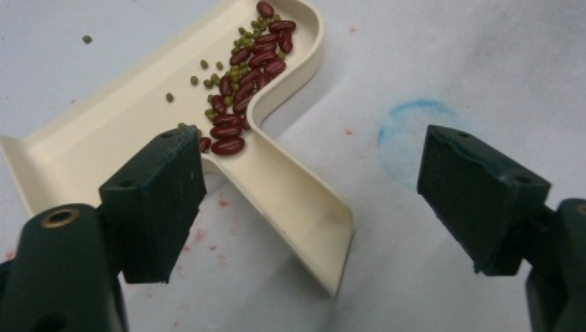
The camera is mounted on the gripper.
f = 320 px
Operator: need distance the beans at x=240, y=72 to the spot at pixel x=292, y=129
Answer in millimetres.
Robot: roughly 50 millimeters
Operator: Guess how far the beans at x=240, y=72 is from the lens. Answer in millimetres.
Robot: roughly 183 millimeters
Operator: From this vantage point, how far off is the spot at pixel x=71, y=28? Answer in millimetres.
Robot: roughly 242 millimeters
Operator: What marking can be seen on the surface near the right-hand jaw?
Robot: A smudged blue circular mark
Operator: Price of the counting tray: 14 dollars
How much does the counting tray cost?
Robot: 14 dollars
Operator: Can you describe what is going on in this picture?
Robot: A cream-coloured tray with raised sides and a narrow end sits on a pale, stained surface. Dark red beans and small green ones are gathered mostly in its narrow part. Two dark gripper jaws reach in from the left and right of the view.
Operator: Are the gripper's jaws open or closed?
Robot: The gripper's jaws are open, with a wide gap between them.
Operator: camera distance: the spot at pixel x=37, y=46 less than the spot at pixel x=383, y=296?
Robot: no
